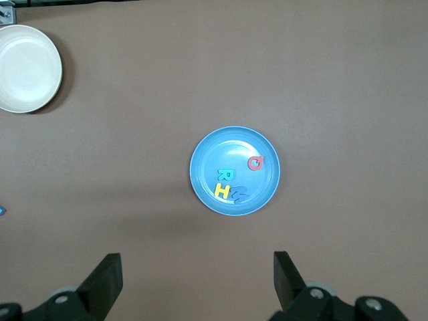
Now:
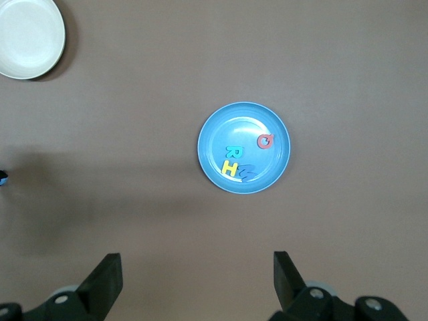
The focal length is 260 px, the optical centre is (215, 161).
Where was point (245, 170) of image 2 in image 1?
[238, 192]
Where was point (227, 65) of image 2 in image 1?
[216, 91]
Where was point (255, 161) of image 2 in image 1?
[246, 183]
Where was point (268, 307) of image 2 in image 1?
out of view
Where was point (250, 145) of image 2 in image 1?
[241, 167]
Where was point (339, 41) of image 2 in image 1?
[321, 65]
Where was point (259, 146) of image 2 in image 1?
[249, 168]
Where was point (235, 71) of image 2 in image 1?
[223, 97]
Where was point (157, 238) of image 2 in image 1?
[153, 263]
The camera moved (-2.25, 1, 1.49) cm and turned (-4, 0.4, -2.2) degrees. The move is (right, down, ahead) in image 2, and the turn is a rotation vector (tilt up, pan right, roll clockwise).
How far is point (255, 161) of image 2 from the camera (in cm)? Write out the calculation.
Match in image 1: (246, 183)
Lens distortion: small
Without the rotation = (246, 183) rotated by (4, -0.4, 2.2) degrees = (244, 166)
Shift in x = 244 - 255 = -11 px
Pixels from centre = 244 - 215 = 29 px
Depth = (focal length * move right - pixels from centre * move ahead) / shift = (260 * (-2.25) - 29 * 1.49) / (-11) = (-585 - 43.21) / (-11) = -628.21 / (-11) = 57.1 cm
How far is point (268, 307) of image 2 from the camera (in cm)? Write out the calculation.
Match in image 1: out of view, so can't triangulate
Depth: about 61.6 cm
